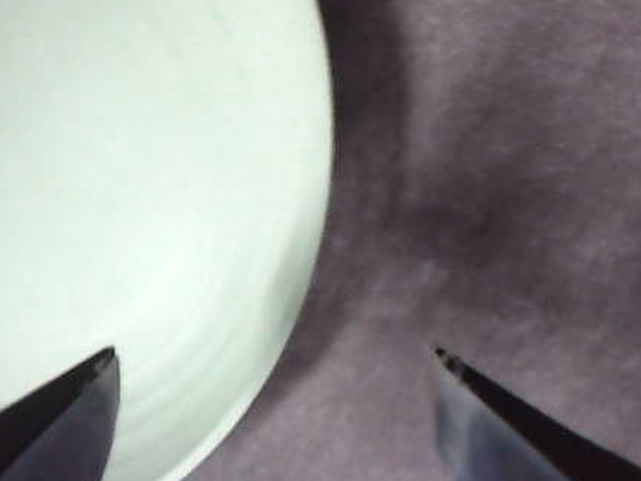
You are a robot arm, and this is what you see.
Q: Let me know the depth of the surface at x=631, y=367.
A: 15.2 centimeters
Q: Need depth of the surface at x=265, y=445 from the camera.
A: 17.9 centimeters
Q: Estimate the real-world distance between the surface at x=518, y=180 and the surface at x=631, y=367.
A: 4.7 centimeters
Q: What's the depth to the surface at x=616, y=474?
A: 9.0 centimeters
